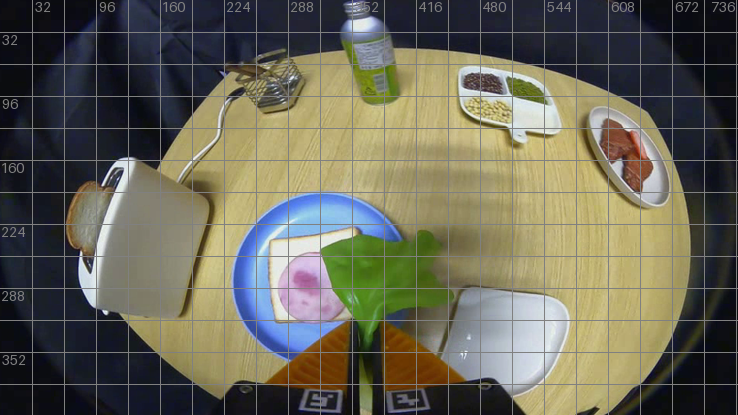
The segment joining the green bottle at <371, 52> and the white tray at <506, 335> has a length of 40.1 cm.
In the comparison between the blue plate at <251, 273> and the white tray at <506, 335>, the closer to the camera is the white tray.
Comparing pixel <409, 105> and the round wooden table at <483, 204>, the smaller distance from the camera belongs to the round wooden table at <483, 204>.
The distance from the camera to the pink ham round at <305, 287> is 23.3 cm.
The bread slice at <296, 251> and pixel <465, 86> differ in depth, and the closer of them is the bread slice at <296, 251>.
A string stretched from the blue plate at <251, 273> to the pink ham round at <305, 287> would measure 8.6 cm.
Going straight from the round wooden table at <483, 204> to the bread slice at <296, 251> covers 21.6 cm.
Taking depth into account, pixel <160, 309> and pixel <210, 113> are 50.8 cm apart.
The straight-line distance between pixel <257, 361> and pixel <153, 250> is 21.1 cm.
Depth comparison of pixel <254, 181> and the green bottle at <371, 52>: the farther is pixel <254, 181>.
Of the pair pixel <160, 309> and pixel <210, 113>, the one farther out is pixel <210, 113>.
